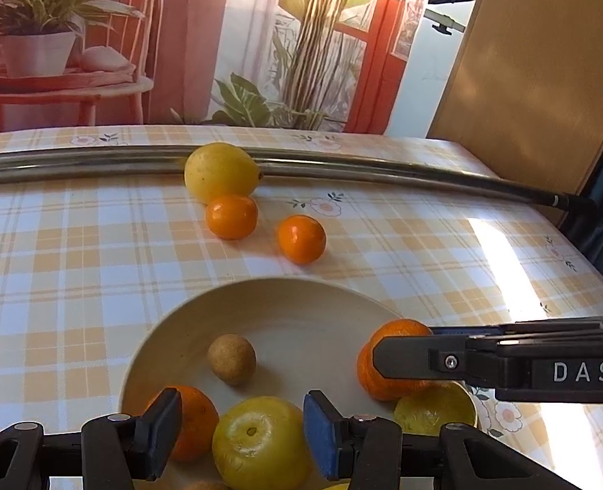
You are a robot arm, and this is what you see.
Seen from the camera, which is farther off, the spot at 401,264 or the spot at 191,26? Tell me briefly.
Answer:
The more distant is the spot at 191,26.
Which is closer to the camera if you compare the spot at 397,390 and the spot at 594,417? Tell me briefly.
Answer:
It looks like the spot at 397,390 is nearer.
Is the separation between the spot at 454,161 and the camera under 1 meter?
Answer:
Yes
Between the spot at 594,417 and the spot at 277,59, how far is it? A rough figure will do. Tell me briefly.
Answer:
About 0.74 meters apart.
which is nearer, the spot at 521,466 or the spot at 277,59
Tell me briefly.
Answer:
The closer one is the spot at 521,466.
